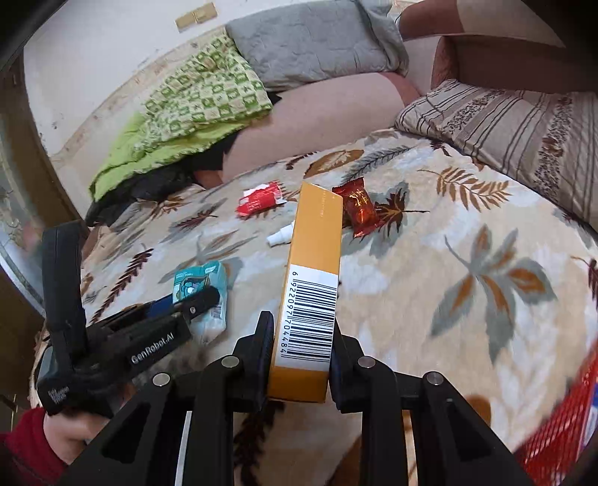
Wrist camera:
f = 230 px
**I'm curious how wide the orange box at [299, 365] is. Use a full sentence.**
Measured across, the orange box at [299, 365] comes to 23 mm.

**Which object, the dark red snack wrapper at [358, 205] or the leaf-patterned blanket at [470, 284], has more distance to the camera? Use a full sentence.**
Between the dark red snack wrapper at [358, 205] and the leaf-patterned blanket at [470, 284], the more distant from the lens is the dark red snack wrapper.

